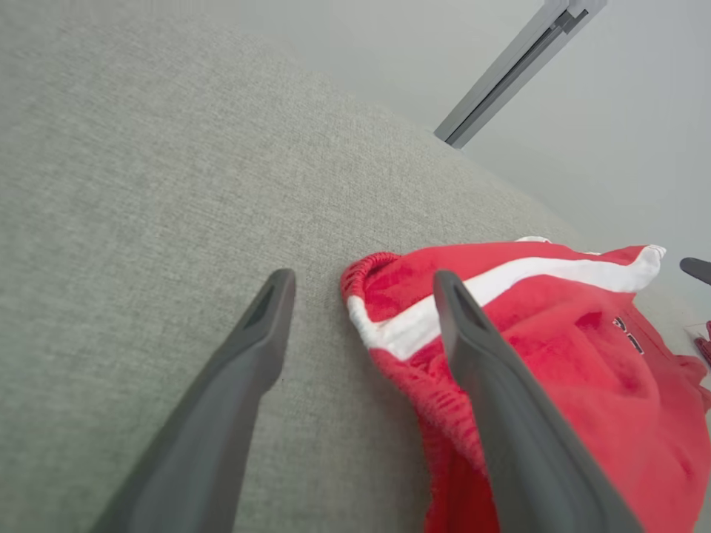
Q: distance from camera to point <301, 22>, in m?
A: It's roughly 0.511m from the lens.
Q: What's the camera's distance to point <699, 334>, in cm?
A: Roughly 39.5cm.
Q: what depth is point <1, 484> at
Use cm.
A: That's 8.2cm.
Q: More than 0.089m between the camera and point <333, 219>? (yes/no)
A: yes
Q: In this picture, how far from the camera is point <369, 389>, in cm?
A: 13.8cm.
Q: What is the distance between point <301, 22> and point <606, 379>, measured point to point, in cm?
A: Approximately 56.9cm.
